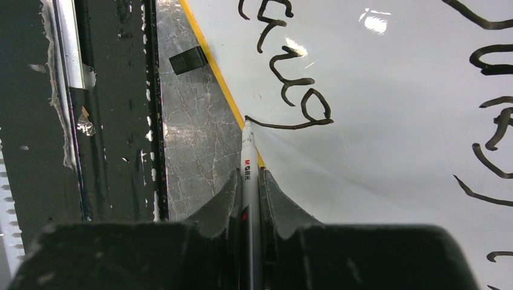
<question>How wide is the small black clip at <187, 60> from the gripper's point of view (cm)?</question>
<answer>1.3 centimeters</answer>
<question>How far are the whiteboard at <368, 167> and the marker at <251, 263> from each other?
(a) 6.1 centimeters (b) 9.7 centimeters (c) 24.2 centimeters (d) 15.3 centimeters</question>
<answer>b</answer>
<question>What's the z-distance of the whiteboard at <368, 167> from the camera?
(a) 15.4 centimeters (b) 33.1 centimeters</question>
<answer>a</answer>
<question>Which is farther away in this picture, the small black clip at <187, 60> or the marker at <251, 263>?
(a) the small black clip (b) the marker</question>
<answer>a</answer>
